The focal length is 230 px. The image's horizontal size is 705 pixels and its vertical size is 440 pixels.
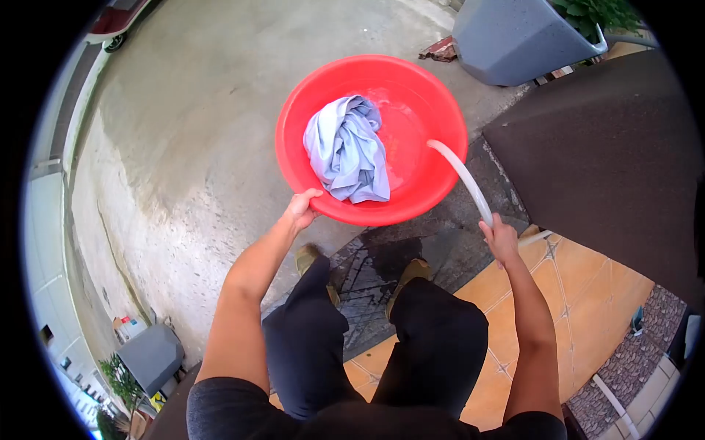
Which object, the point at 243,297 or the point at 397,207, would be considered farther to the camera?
the point at 397,207

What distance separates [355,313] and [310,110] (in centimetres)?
70.2

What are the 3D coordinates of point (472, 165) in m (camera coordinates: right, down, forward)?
(0.344, -0.209, 0.666)

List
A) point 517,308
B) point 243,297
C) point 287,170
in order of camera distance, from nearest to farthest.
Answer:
point 243,297, point 517,308, point 287,170

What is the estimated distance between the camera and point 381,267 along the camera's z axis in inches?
29.46

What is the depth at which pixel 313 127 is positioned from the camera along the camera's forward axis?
0.568 metres

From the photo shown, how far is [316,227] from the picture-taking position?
72.6 cm

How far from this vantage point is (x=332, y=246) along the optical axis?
0.733 meters

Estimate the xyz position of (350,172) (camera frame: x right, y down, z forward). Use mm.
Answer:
(-47, -145, 572)

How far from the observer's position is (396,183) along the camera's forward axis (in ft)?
2.139

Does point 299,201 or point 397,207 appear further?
point 397,207

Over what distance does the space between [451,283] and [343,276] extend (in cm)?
38.8

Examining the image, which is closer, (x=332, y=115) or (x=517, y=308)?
(x=517, y=308)

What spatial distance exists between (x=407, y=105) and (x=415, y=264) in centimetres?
51.2

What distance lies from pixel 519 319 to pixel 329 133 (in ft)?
2.045

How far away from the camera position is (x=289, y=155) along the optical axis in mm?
531

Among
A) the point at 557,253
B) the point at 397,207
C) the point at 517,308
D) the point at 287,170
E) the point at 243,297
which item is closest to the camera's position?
the point at 243,297

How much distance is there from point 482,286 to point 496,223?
428 mm

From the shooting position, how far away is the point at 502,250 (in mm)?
426

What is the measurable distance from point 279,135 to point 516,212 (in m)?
0.832

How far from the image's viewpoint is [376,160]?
0.578 metres

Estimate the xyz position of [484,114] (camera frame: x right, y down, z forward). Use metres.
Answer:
(0.401, -0.393, 0.630)

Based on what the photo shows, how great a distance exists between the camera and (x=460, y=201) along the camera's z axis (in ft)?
2.288
